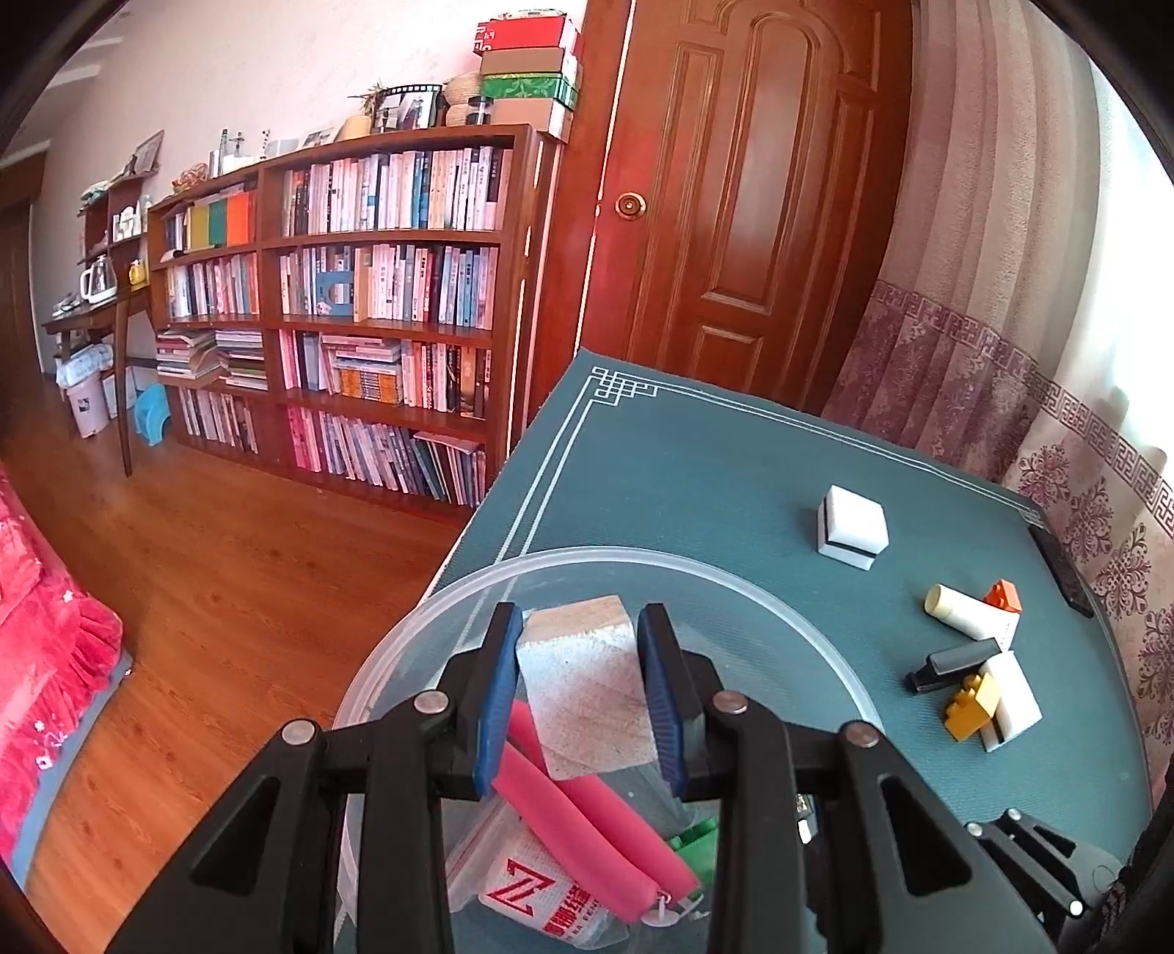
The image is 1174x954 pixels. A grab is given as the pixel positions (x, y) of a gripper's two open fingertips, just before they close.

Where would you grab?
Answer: [[804, 524], [883, 554]]

